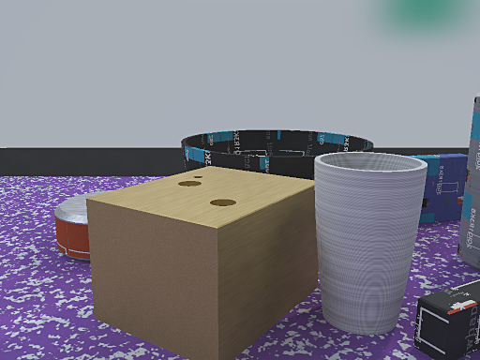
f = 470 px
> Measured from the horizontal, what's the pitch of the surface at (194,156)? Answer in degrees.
86
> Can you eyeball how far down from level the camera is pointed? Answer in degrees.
13
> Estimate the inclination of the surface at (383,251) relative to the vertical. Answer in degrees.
5
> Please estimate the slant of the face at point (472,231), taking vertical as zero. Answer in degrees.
0
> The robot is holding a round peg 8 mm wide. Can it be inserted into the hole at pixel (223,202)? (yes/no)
Yes.
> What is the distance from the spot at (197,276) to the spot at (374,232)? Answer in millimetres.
87
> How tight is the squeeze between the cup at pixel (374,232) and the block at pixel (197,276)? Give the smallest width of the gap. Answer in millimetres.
7
